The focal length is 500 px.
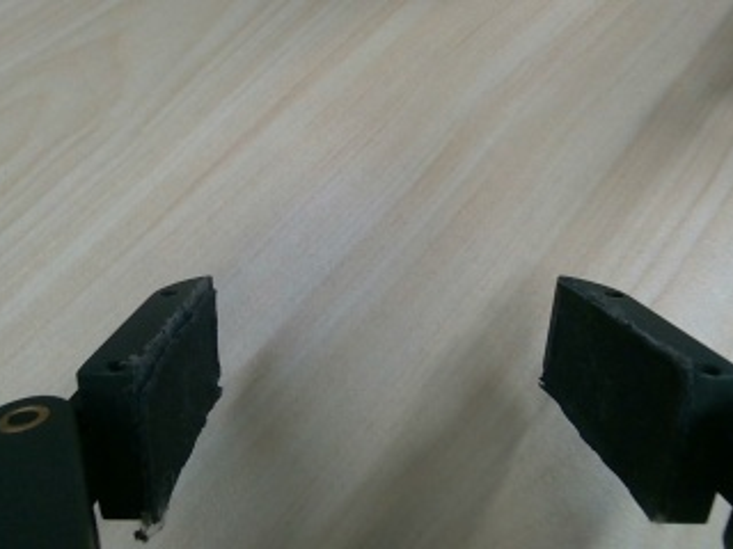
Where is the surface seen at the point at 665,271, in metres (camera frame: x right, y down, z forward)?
(0.075, -0.001, 0.128)

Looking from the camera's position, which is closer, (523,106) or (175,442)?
(175,442)

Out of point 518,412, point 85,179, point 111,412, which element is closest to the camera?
point 111,412

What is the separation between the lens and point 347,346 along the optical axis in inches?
4.69

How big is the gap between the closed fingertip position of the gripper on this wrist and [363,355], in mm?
13

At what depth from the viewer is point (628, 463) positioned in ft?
0.25

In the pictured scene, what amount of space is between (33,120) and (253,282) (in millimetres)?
88

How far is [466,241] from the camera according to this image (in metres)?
0.13

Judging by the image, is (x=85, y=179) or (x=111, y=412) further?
(x=85, y=179)

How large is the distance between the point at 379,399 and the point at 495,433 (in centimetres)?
2.7

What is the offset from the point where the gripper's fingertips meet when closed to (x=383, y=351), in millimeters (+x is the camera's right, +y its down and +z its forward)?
(1, 11, 5)

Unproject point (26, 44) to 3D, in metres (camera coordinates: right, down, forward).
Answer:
(-0.110, -0.075, 0.154)

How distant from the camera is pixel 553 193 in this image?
5.36 inches

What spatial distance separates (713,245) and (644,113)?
0.04m

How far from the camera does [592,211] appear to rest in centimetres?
13.4

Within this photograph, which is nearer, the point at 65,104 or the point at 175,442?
the point at 175,442

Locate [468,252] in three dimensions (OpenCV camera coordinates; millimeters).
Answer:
(26, -6, 129)

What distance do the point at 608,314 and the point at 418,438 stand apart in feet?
0.17

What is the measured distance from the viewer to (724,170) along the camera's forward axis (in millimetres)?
140

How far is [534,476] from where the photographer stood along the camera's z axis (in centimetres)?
10.9

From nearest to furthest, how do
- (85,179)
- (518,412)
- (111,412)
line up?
1. (111,412)
2. (518,412)
3. (85,179)

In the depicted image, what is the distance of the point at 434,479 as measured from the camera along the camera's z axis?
4.27 inches

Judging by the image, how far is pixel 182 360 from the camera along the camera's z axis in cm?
7.6

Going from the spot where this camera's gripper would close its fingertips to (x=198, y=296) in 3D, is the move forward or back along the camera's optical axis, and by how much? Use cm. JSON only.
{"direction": "back", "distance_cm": 2.9}

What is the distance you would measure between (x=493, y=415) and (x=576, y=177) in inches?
2.72

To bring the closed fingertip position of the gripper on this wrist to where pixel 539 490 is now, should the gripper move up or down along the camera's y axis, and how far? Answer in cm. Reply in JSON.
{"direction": "down", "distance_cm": 3.9}

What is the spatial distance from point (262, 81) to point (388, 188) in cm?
5.3
